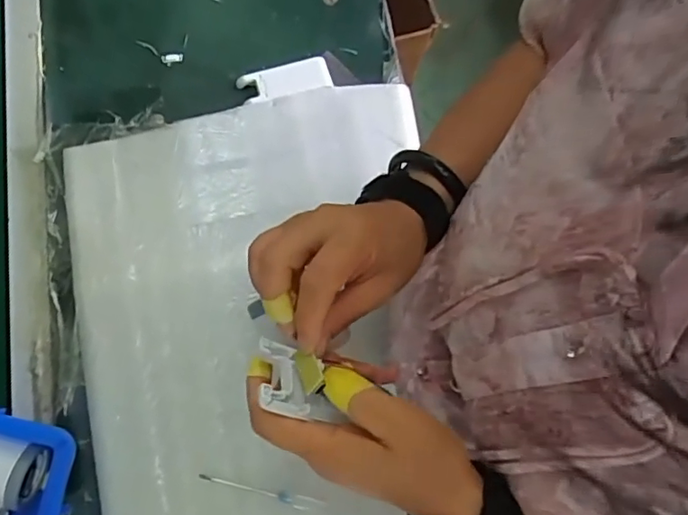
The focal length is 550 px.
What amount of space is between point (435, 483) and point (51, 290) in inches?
16.20

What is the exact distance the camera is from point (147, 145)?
55.9 centimetres

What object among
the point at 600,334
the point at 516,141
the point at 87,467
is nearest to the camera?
the point at 600,334

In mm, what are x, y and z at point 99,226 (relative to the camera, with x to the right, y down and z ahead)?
(-249, -32, 524)

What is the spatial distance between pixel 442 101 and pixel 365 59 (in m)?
0.817

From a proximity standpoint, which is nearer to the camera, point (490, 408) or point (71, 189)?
point (490, 408)

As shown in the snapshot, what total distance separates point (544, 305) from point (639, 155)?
0.082 metres

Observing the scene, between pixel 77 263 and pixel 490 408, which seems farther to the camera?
pixel 77 263

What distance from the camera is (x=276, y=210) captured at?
567 millimetres

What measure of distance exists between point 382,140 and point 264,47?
171 mm

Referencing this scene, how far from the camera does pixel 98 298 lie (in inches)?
20.12

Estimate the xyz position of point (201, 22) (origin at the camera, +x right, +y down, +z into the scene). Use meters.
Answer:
(-0.167, -0.276, 0.616)

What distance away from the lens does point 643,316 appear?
0.822 feet

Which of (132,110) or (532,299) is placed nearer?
(532,299)

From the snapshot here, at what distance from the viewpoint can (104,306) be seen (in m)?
0.512

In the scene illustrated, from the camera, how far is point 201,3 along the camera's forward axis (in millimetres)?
625

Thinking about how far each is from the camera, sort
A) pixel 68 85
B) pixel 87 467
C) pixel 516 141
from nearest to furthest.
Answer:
pixel 516 141 → pixel 87 467 → pixel 68 85

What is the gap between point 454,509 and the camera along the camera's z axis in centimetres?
30.1

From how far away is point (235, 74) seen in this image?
597mm

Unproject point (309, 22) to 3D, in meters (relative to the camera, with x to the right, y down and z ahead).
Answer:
(-0.043, -0.276, 0.638)

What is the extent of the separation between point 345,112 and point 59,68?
32.6 cm

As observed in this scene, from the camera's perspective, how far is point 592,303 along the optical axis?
275 mm

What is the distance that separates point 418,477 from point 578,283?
0.413 feet
